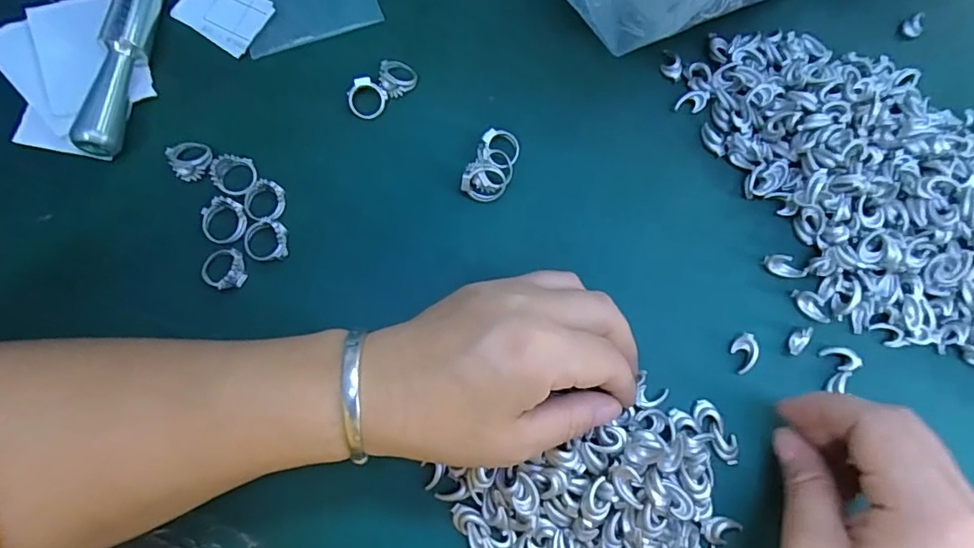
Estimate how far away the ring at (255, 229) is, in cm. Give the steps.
Opposite edges: (243, 241), (287, 240)
Physical span ~ 2.3 cm
Span in the image = sqrt((287 - 243)**2 + (241 - 240)**2) = 44 px
Focal length ~ 520 px
Depth = focal length * physical span / span in the image = 520 * 2.3 / 44 = 27.2 cm
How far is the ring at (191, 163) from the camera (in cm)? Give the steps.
Opposite edges: (165, 155), (213, 155)
Physical span ~ 2.6 cm
Span in the image = 213 - 165 = 48 px
Depth = focal length * physical span / span in the image = 520 * 2.6 / 48 = 28.2 cm
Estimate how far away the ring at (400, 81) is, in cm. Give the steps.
Opposite edges: (377, 78), (418, 78)
Physical span ~ 2.3 cm
Span in the image = 418 - 377 = 41 px
Depth = focal length * physical span / span in the image = 520 * 2.3 / 41 = 29.2 cm
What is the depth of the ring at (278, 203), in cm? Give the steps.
Opposite edges: (264, 178), (264, 220)
Physical span ~ 2.2 cm
Span in the image = 220 - 178 = 42 px
Depth = focal length * physical span / span in the image = 520 * 2.2 / 42 = 27.2 cm
